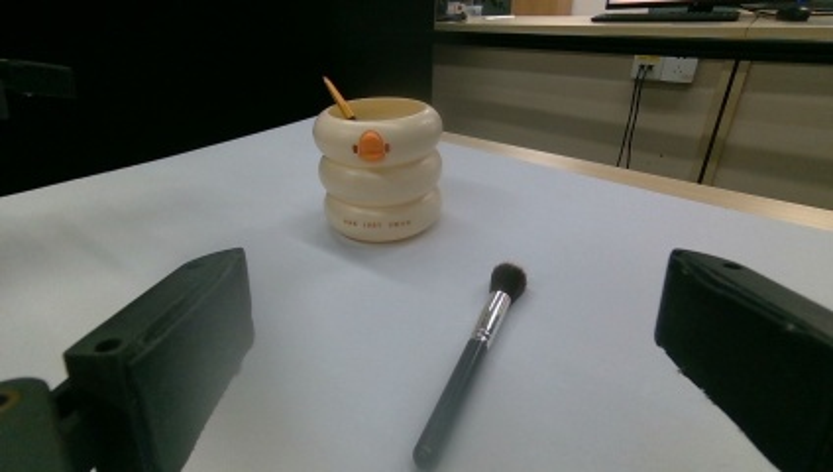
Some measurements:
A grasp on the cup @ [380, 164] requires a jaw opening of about 97 millimetres.
